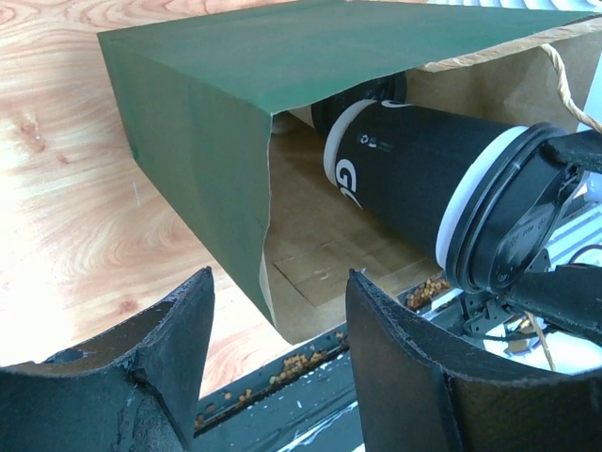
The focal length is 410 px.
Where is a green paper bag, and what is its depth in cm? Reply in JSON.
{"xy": [239, 195], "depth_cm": 15.9}
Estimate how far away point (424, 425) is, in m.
0.07
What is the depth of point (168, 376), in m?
0.09
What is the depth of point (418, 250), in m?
0.23
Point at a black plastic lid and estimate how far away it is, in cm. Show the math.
Location: (513, 212)
Edges: (466, 291), (563, 130)
Size in the image = √((563 - 466)² + (291 - 130)²) = 188 px
Real size ≈ 8.4 cm
Depth = focal length × real size / size in the image = 410 × 8.4 / 188 = 18.3 cm
